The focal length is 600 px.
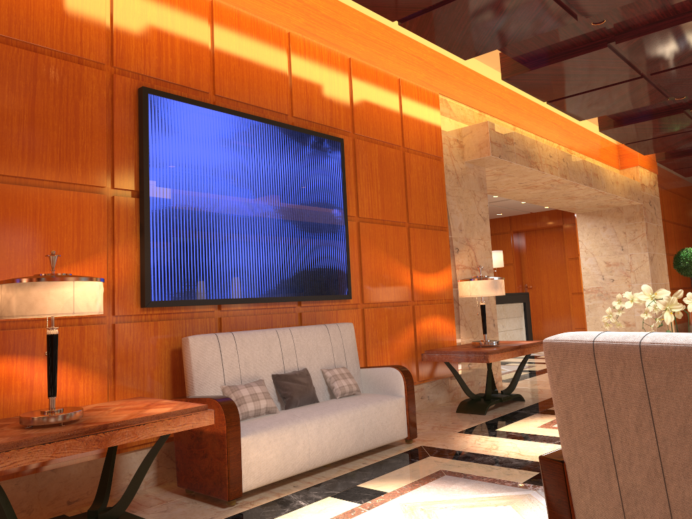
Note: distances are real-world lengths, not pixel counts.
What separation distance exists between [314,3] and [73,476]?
4.26 m

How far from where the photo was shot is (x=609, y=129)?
8.19 meters

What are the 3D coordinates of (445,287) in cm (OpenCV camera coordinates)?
(109, 57, 655)

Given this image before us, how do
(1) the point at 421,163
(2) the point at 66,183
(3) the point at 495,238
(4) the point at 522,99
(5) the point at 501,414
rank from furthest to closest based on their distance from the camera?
(3) the point at 495,238 → (4) the point at 522,99 → (1) the point at 421,163 → (5) the point at 501,414 → (2) the point at 66,183

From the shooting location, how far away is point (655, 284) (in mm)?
11682

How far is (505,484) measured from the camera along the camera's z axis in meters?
3.48

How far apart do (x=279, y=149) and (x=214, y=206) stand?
2.74ft

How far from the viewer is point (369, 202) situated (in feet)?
18.7

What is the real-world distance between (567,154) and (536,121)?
68 centimetres

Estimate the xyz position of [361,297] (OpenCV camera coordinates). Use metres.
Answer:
(0.14, 0.56, 5.49)

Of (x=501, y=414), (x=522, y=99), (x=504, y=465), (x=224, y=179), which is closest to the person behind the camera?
(x=504, y=465)

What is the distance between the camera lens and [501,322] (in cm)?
1085

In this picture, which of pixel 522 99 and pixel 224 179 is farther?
pixel 522 99

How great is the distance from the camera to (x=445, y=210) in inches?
265

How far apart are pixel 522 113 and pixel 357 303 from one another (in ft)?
15.4

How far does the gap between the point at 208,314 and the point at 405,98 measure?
11.0 ft

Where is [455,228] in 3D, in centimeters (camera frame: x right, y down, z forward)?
(127, -8, 694)

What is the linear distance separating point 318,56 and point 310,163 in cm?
105

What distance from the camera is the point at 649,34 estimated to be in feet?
17.1

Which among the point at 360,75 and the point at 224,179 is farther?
the point at 360,75

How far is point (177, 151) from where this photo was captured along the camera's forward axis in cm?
410

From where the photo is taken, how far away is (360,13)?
5996 millimetres

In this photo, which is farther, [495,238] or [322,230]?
[495,238]
